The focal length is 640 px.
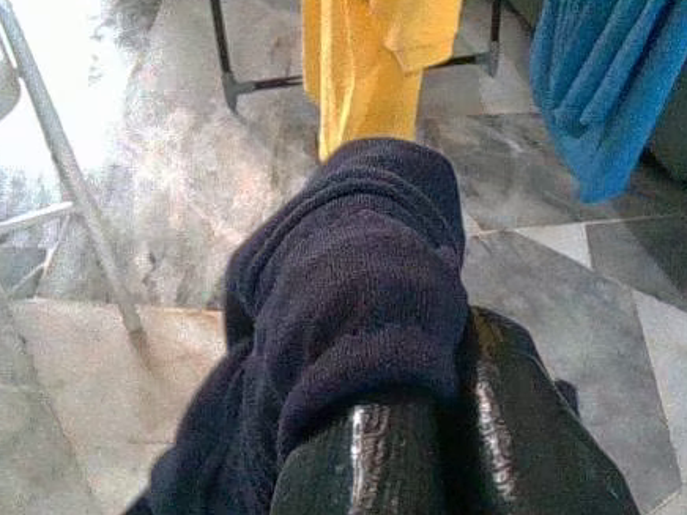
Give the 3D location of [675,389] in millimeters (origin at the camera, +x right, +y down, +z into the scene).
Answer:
(474, 189, 874)

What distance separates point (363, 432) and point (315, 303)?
18mm

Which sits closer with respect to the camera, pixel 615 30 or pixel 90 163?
pixel 615 30

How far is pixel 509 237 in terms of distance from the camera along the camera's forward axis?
1.037 meters

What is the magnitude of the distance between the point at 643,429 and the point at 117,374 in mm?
712

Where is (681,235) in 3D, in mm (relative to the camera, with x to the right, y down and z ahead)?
(579, -38, 1061)

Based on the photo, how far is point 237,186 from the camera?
1.073 meters

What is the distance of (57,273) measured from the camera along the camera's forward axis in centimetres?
94.9

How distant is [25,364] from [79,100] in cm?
53.7

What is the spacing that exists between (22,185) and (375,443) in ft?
3.667

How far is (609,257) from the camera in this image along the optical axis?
3.351ft

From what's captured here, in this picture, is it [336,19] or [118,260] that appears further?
[118,260]

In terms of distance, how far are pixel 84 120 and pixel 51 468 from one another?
0.625m

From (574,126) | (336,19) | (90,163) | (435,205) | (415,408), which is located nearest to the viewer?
(415,408)

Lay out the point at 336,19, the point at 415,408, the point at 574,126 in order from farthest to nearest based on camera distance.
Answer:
the point at 574,126 > the point at 336,19 > the point at 415,408

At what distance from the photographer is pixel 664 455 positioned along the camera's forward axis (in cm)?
81.2

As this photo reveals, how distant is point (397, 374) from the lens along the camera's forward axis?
0.212 feet

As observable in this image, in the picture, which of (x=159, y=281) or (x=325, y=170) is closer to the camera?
(x=325, y=170)

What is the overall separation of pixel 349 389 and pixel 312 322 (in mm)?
10

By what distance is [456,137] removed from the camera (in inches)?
46.46

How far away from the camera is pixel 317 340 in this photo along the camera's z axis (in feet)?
0.233

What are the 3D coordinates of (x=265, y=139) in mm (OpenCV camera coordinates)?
(-136, -207, 1150)

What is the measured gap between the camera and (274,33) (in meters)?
1.355
